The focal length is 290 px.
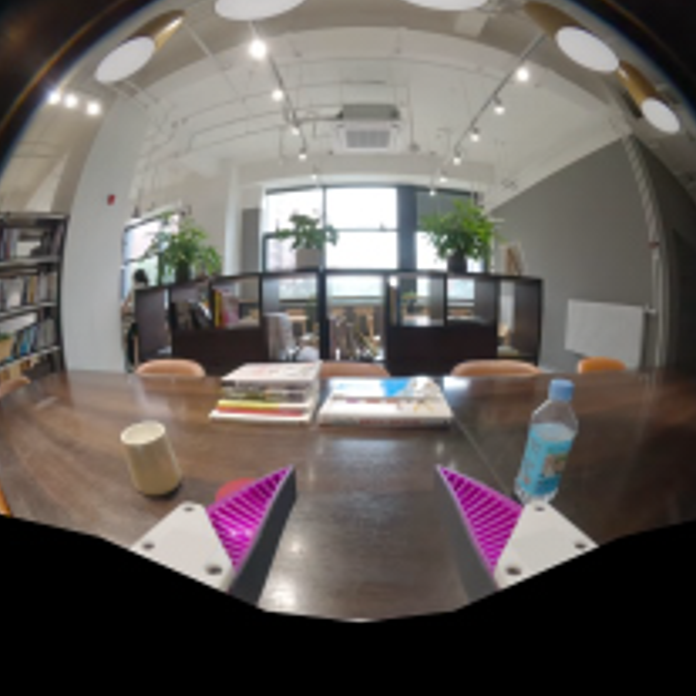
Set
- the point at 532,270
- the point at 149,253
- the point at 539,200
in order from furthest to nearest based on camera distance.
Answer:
the point at 532,270 → the point at 539,200 → the point at 149,253

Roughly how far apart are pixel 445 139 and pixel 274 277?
4659 mm

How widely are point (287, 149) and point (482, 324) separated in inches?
207.54

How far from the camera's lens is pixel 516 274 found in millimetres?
1790

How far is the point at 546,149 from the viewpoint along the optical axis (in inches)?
113.87

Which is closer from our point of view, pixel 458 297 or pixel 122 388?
pixel 122 388

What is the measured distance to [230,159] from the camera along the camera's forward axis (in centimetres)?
482.5

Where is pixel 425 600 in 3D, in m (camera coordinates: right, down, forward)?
(0.068, 0.231, 0.185)

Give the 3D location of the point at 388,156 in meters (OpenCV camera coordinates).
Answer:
(0.779, -3.941, 5.057)

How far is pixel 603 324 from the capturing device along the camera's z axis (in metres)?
2.408

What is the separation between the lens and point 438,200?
561.6cm

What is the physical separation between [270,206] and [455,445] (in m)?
6.603

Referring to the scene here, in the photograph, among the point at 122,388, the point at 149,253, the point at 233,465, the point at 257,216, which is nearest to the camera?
the point at 233,465

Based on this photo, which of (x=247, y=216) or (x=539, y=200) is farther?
(x=247, y=216)

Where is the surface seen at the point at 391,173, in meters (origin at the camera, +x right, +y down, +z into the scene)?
(0.843, -3.545, 5.147)

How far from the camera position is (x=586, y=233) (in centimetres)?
254.8

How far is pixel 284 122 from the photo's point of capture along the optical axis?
12.218 feet

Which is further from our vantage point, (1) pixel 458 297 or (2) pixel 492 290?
(1) pixel 458 297

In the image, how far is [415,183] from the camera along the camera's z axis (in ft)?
18.170

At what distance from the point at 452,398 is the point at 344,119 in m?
3.434

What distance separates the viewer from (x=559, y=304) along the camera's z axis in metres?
3.409

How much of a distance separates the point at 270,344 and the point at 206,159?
513.7cm

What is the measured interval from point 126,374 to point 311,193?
593.3 cm
